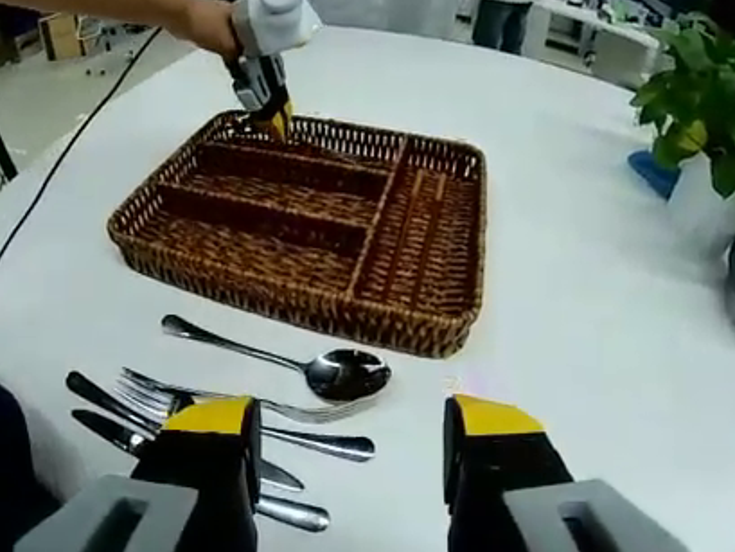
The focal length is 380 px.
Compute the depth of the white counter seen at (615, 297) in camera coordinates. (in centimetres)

34.8 centimetres.

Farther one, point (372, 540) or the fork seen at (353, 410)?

The fork seen at (353, 410).

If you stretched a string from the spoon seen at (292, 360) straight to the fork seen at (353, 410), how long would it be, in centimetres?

6.4 centimetres.

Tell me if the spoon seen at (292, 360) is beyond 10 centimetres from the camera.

Yes.

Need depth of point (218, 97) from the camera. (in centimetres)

59.0 centimetres.

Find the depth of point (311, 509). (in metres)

0.222 metres.

